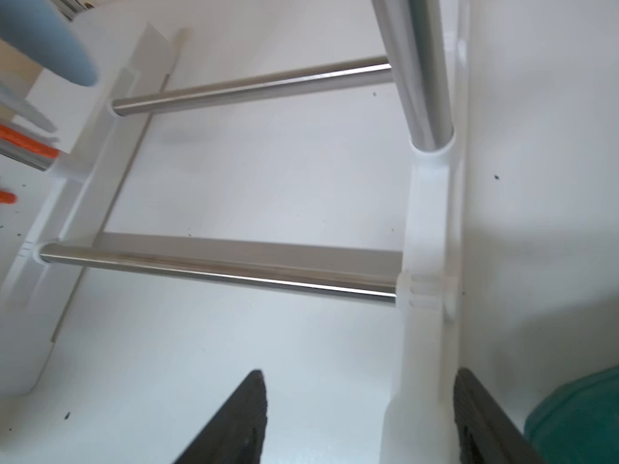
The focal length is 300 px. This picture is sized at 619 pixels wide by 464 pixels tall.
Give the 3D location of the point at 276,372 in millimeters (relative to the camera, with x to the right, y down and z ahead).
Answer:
(-20, 91, 219)

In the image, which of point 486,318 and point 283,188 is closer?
point 486,318

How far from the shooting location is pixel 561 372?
0.14 metres

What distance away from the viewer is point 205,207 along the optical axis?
1.008 feet

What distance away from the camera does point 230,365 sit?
0.24 meters

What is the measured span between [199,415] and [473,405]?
214 mm

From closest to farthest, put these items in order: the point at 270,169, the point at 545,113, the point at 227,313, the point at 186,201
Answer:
1. the point at 545,113
2. the point at 227,313
3. the point at 270,169
4. the point at 186,201

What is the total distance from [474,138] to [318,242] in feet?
0.45

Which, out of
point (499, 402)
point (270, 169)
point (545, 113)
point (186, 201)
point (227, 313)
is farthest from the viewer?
point (186, 201)

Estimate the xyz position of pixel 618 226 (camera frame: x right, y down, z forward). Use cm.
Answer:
(17.6, -0.2, 14.6)

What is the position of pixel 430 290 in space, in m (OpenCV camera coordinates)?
(0.063, 0.028, 0.149)

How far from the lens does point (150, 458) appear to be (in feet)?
0.81

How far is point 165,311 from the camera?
0.940 ft

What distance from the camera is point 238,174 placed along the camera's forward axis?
300 millimetres

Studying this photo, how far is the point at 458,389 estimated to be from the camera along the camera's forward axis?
0.09 m

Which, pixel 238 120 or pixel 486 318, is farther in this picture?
pixel 238 120

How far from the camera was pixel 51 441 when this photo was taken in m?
0.30

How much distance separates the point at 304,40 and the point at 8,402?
1.445 feet

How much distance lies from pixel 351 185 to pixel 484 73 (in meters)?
0.13

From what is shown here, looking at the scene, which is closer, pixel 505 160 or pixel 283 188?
pixel 505 160

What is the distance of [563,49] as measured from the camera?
7.50 inches

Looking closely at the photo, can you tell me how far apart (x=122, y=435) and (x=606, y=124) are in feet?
1.33

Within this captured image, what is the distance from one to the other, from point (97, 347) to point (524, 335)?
0.35m
